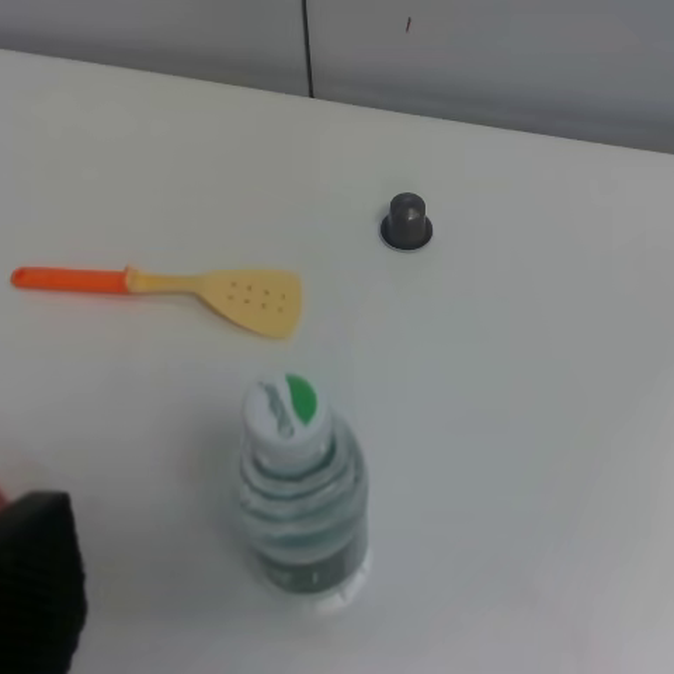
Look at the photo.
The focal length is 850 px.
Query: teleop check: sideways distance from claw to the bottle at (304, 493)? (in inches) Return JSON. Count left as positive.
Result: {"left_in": 1.7}
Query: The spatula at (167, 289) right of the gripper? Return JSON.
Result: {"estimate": false}
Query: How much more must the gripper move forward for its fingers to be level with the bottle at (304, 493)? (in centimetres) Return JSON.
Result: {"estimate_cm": 18.8}
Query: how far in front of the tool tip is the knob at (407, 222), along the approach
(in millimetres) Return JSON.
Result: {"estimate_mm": 438}
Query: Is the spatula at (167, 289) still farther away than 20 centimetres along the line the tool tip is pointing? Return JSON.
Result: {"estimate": true}
